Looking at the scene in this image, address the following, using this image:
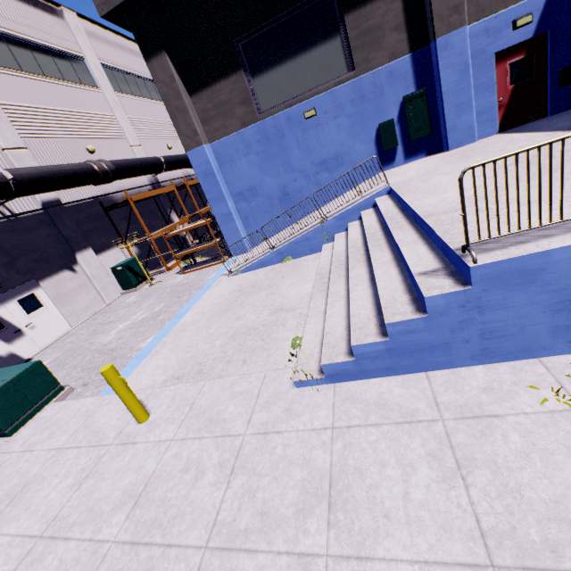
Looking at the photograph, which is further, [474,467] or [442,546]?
[474,467]

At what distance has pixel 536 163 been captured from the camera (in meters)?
5.59

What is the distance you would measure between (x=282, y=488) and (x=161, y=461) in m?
1.95

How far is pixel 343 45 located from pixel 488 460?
12860mm

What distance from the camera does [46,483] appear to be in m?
4.43

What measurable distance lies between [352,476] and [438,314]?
2.05m

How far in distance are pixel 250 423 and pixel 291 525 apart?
4.84 ft

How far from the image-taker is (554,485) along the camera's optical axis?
2357 mm

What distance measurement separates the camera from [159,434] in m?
4.52

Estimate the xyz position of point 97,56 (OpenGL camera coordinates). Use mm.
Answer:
(-11800, 14378, -17938)

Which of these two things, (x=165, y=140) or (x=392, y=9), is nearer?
(x=392, y=9)

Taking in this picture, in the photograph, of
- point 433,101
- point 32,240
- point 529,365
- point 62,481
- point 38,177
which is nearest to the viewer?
point 529,365

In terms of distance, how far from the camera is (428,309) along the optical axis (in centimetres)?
342

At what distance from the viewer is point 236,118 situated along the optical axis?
11922 mm

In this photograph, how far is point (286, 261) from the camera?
34.6ft

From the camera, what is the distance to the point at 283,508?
9.61ft

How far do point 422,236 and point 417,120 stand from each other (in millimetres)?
8164

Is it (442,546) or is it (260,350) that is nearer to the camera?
(442,546)

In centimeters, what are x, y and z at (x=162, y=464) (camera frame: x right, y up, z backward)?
(-171, -249, -397)

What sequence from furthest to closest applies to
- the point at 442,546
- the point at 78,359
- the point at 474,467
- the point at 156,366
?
the point at 78,359
the point at 156,366
the point at 474,467
the point at 442,546

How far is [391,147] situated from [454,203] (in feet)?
24.0

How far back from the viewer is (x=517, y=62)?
31.1ft

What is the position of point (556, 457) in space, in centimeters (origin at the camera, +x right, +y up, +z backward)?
(239, -152, -252)
